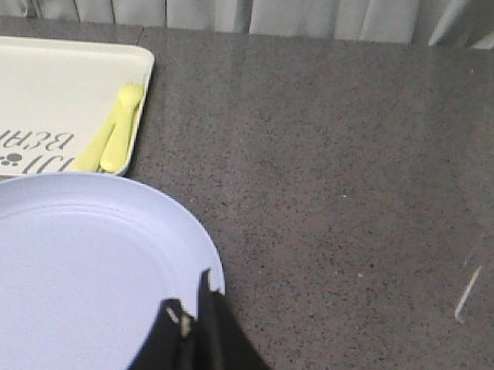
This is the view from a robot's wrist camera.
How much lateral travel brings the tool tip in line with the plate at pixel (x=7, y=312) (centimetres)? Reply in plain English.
To line the gripper up with the plate at pixel (x=7, y=312), it needs to move 12 centimetres to the left.
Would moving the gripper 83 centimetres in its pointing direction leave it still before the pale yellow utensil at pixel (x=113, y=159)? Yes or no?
no
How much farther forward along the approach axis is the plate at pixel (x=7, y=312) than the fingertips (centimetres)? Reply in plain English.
The axial distance from the jaws to the plate at pixel (x=7, y=312) is 21 centimetres.
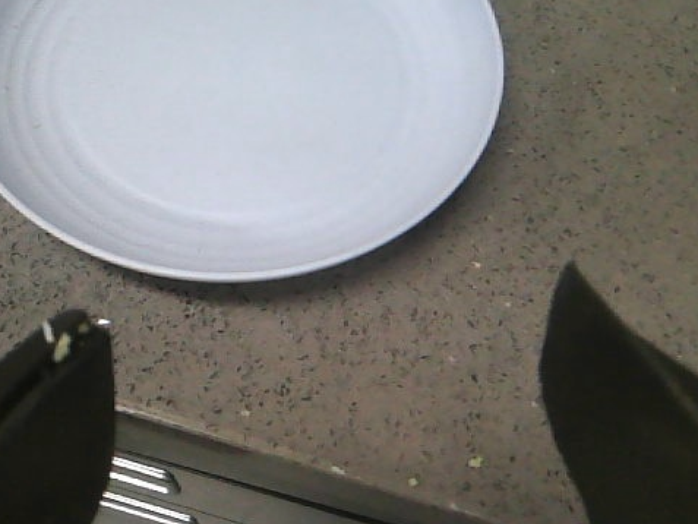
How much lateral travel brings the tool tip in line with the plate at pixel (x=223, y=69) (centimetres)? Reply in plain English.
To line the gripper up with the plate at pixel (x=223, y=69), it needs to move 4 centimetres to the left.
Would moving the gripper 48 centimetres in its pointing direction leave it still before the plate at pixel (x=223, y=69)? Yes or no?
no
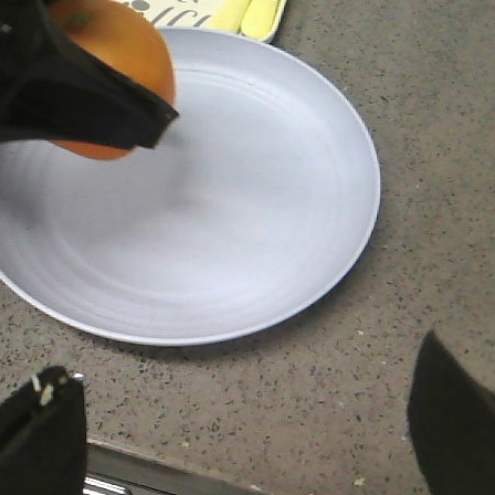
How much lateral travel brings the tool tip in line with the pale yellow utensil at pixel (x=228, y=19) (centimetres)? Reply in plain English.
To line the gripper up with the pale yellow utensil at pixel (x=228, y=19), it needs to move 1 centimetre to the left.
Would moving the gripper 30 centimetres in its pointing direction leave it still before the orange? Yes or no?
no
